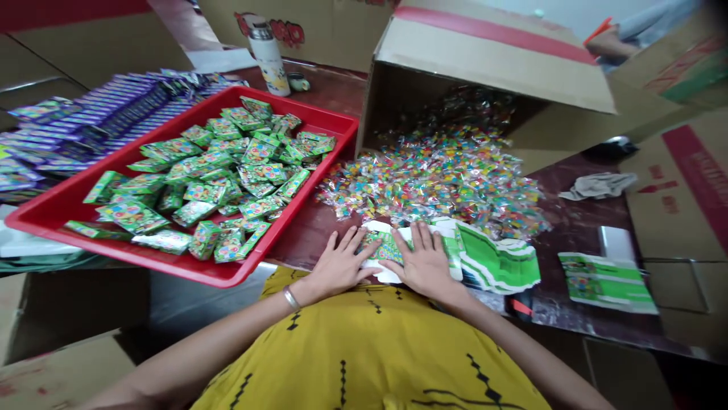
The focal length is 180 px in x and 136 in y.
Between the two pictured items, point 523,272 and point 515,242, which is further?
point 515,242

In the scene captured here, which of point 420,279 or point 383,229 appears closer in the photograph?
point 420,279

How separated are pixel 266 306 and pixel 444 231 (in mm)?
355

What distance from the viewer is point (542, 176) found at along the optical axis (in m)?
0.505

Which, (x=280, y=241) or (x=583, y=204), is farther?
(x=583, y=204)

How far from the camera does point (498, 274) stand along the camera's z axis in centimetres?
33.6

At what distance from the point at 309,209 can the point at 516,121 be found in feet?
1.671

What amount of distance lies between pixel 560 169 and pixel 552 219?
8.87 inches

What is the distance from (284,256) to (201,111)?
0.425 metres

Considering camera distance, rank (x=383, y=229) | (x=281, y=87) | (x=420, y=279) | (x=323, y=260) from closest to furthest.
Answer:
(x=420, y=279) < (x=323, y=260) < (x=383, y=229) < (x=281, y=87)

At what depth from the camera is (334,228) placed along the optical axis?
37.4 cm

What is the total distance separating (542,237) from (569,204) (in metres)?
0.163

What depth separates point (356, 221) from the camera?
1.278 feet

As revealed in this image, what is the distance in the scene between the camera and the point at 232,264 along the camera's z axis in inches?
11.94

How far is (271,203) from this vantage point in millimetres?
336

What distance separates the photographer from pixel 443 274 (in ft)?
0.975

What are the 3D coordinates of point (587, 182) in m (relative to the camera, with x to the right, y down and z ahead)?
(0.587, -0.077, 0.477)

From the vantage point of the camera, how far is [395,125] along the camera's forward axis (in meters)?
0.507

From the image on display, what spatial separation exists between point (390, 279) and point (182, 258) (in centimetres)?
36.0

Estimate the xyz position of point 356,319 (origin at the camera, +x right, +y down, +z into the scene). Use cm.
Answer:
(-1.4, 17.4, 20.2)

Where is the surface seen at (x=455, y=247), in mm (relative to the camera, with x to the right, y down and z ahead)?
(173, 114, 352)

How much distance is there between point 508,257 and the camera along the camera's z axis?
0.355m

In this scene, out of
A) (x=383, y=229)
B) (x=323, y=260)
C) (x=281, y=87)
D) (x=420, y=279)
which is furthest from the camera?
(x=281, y=87)
